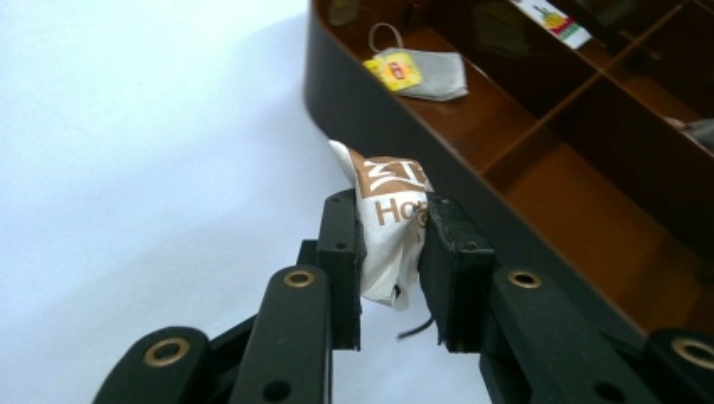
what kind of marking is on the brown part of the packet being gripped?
white lettering or a logo
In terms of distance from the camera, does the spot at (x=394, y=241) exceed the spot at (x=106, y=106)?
no
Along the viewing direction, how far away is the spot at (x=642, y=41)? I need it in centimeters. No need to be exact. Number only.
23
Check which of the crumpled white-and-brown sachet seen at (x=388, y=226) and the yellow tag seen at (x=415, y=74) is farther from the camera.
yellow tag
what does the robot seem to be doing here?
it seems to be sorting small packets into or out of a divided box.
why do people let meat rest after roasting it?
resting lets the juices settle back into the meat so it stays moist when cut.
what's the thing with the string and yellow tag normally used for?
it's normally steeped in hot water to make tea.
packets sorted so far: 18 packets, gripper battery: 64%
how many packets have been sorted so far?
18 packets
